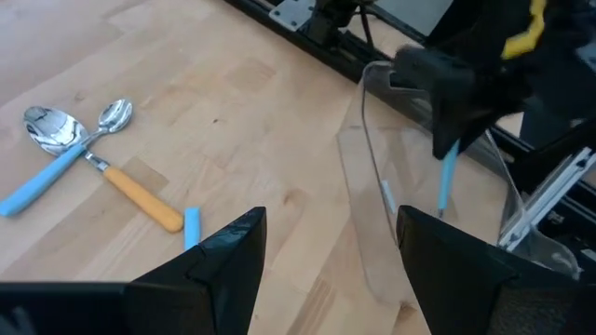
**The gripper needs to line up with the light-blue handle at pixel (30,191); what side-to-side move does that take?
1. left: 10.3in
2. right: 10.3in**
1. left: 10.3in

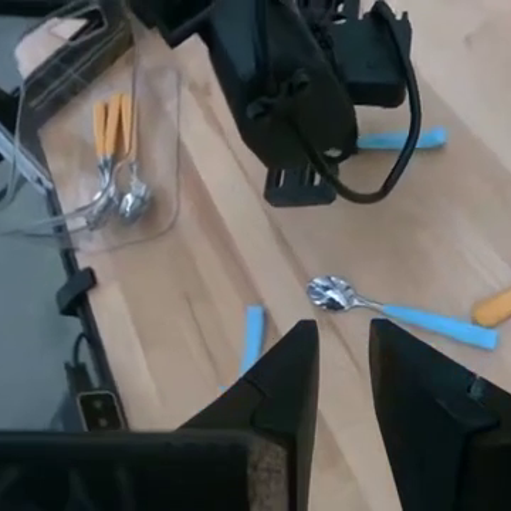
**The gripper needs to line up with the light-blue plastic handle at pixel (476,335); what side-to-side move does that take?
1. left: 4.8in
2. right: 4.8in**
2. right: 4.8in

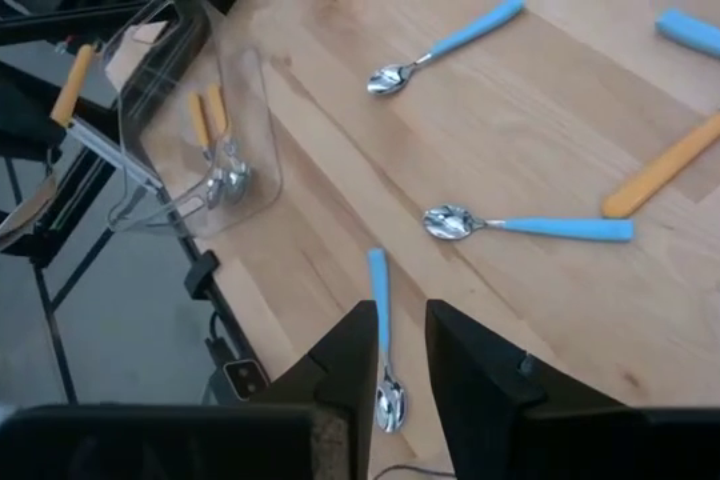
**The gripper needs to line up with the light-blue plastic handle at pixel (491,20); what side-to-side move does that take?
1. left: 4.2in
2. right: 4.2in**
2. right: 4.2in

